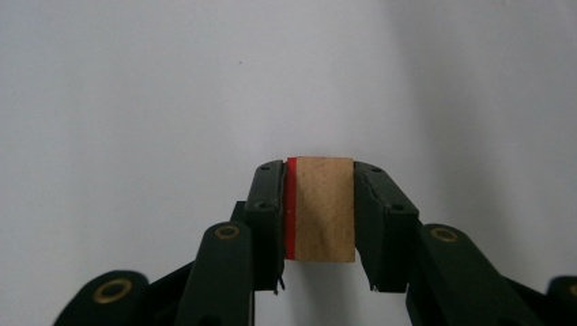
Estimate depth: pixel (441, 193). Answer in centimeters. Approximately 12.2cm
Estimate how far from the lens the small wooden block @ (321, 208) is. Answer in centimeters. Approximately 8.1cm
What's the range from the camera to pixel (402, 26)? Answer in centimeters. Approximately 13.7cm
